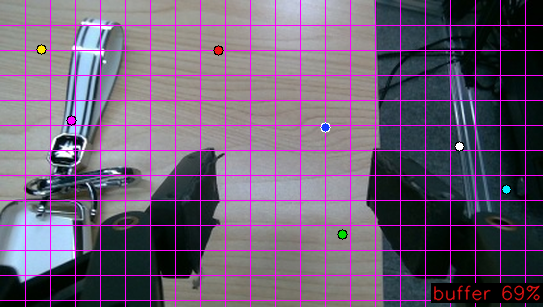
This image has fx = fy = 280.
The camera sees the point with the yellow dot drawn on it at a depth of 17.0 cm.
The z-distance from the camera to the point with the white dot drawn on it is 94.2 cm.
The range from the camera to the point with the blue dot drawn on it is 17.7 cm.
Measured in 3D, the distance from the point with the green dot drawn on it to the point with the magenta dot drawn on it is 16.0 cm.
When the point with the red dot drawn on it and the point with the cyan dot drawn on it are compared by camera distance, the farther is the point with the cyan dot drawn on it.
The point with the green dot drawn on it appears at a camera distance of 15.6 cm.
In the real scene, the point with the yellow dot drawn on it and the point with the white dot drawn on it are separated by 110.2 cm, point to point.
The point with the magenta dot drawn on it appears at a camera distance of 14.7 cm.
